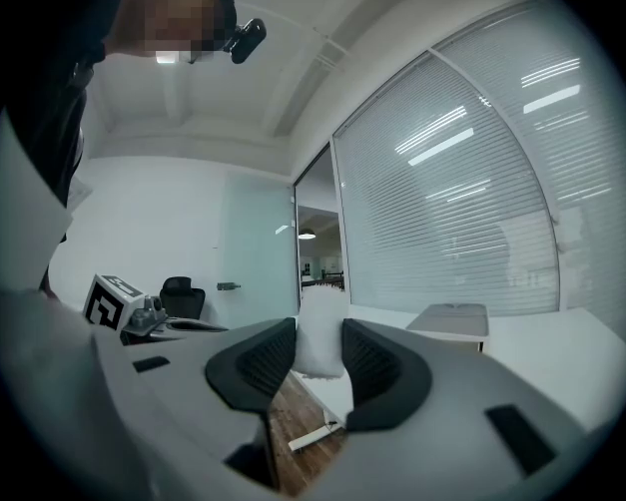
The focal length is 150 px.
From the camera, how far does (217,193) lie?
4.832 feet

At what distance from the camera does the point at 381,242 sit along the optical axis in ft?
2.643

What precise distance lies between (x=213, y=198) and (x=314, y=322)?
1.853 metres

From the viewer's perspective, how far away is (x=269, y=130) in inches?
73.78

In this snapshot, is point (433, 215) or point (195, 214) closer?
point (433, 215)

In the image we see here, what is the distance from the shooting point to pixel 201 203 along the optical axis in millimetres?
1382

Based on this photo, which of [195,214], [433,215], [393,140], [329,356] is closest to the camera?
[329,356]

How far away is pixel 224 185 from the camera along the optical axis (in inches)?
59.88

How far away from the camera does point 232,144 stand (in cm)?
166.1

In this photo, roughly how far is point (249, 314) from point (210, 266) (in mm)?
633

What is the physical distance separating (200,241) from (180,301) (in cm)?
62.1

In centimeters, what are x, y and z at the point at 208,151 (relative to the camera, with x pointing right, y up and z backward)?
(-135.3, 125.7, -148.8)

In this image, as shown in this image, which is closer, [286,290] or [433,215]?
[433,215]

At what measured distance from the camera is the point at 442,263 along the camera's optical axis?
20.42 inches

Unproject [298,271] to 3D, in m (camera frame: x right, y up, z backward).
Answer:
(-0.181, -0.259, -1.806)

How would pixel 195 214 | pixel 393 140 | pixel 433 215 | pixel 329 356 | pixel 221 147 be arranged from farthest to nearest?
pixel 221 147, pixel 195 214, pixel 393 140, pixel 433 215, pixel 329 356

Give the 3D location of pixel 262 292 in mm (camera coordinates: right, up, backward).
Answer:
(-550, -460, -1563)

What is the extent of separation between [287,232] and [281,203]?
1.263 feet

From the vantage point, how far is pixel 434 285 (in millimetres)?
544

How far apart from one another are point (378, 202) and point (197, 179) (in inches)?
73.74

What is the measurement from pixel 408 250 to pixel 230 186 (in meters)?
1.852

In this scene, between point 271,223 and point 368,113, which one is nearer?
point 368,113

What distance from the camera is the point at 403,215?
686 mm
